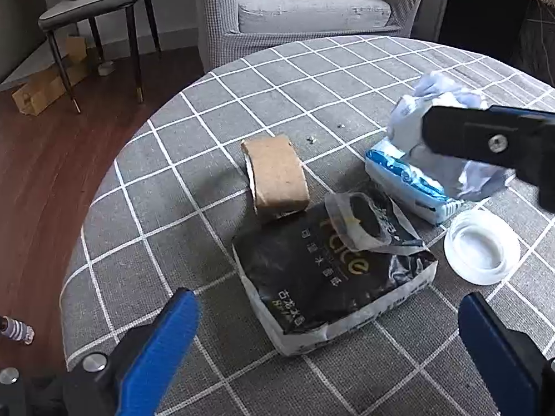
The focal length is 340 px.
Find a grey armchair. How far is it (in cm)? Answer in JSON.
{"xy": [315, 10], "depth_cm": 87.2}
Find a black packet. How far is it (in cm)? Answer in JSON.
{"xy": [334, 268], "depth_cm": 12.9}
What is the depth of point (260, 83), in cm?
25.2
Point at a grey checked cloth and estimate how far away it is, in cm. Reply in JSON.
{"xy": [384, 413], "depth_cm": 11.0}
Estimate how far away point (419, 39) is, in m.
1.482
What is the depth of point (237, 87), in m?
0.247
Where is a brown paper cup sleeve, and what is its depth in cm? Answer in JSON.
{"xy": [276, 175], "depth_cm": 13.7}
